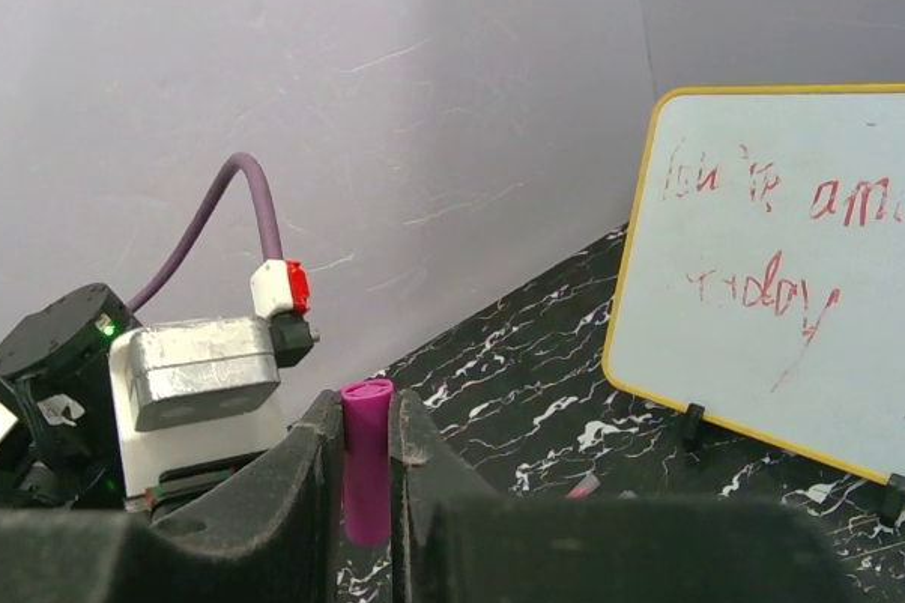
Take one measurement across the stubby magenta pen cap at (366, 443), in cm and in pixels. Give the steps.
True size: about 3.9 cm
Endpoints: (366, 381), (366, 545)
Size in pixels = 545 - 381 = 164 px
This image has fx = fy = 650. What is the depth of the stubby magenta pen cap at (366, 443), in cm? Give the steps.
Depth = focal length * true size / size in pixels = 650 * 3.9 / 164 = 15.5 cm
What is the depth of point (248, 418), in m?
0.220
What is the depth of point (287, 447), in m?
0.105
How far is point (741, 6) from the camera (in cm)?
65.6
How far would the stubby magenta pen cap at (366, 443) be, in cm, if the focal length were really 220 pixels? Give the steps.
Depth = focal length * true size / size in pixels = 220 * 3.9 / 164 = 5.2 cm
